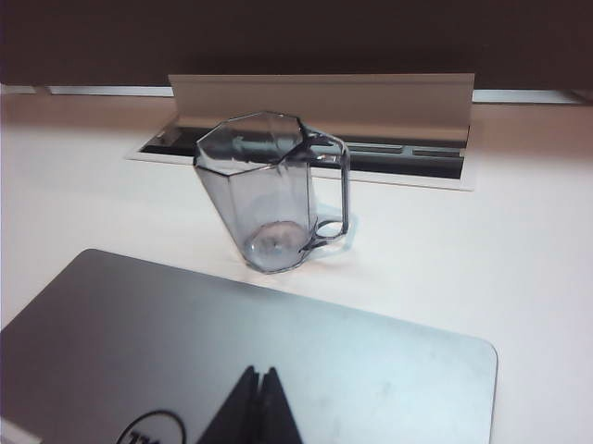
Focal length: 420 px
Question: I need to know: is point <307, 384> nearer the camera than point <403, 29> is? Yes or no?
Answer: yes

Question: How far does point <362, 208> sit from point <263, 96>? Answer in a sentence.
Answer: In the real scene, point <263, 96> and point <362, 208> are separated by 8.5 inches, point to point.

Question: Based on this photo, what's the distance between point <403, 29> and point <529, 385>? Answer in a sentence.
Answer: distance from point <403, 29> to point <529, 385> is roughly 13.6 inches

